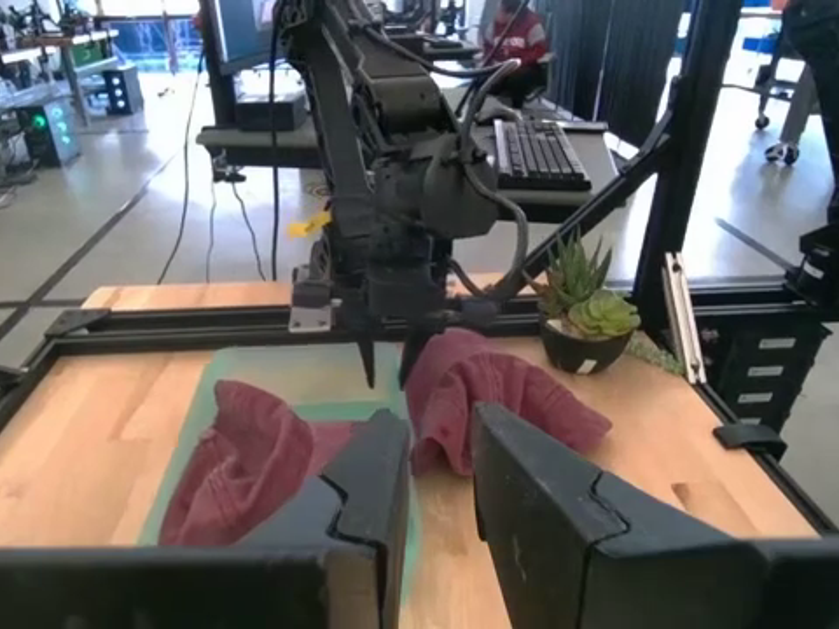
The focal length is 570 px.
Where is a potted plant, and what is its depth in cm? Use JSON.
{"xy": [586, 315], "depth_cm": 61.2}
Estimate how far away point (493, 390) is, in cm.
52.0
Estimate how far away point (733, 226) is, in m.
3.133
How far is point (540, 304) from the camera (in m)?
0.651
